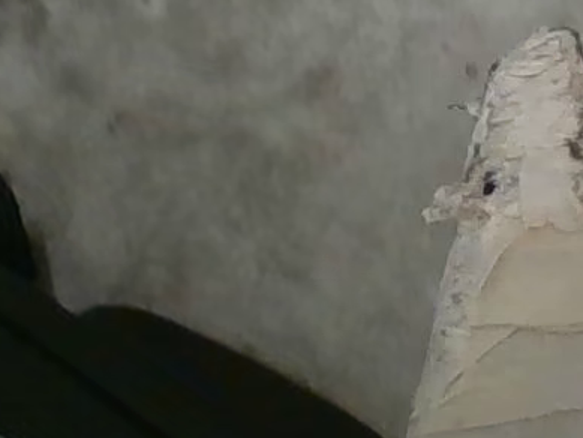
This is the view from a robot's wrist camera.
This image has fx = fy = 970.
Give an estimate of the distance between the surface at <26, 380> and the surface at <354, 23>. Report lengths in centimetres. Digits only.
23.5
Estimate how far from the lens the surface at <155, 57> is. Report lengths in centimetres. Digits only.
52.2
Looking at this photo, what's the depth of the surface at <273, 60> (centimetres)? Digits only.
50.5
